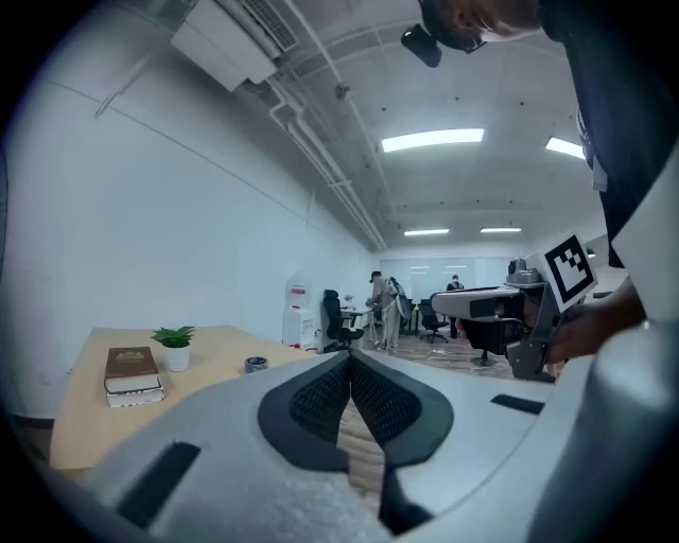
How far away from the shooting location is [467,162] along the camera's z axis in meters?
2.40

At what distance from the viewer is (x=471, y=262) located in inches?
171.45

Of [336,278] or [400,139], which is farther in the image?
[336,278]

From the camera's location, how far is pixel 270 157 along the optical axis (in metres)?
1.65

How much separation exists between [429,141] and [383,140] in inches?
21.25

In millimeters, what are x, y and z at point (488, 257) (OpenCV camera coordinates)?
(4708, -468, 4126)

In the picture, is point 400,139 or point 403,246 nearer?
point 400,139

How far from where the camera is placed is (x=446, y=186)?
327.6 cm

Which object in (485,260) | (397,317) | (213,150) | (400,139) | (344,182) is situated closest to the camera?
(213,150)

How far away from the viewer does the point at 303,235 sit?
91.43 inches

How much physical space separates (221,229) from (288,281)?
3.312 ft

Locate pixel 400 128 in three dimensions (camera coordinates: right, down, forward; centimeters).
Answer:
(87.8, -218.4, 188.6)

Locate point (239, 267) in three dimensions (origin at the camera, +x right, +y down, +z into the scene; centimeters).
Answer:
(-100.0, -3.7, 139.1)

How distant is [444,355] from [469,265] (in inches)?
135.15

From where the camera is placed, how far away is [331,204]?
309.2 centimetres

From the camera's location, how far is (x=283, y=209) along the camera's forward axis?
1930mm

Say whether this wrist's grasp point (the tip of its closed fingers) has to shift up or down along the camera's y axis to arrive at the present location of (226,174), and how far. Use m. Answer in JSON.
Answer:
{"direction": "up", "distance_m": 0.984}

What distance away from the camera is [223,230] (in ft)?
4.03

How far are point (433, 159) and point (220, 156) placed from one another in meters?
3.51

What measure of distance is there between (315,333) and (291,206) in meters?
1.81

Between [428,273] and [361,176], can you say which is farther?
[428,273]

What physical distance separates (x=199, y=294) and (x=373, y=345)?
3152mm

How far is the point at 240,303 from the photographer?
1.38 meters

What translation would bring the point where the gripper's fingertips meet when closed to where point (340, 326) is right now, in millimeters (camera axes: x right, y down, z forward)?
(-52, 785, 2273)

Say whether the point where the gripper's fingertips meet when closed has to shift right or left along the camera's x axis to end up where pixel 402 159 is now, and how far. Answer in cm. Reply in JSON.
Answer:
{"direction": "right", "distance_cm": 119.8}

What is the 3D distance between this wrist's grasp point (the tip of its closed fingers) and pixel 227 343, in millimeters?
1010

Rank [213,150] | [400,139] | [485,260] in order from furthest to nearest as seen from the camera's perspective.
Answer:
[485,260] > [400,139] > [213,150]
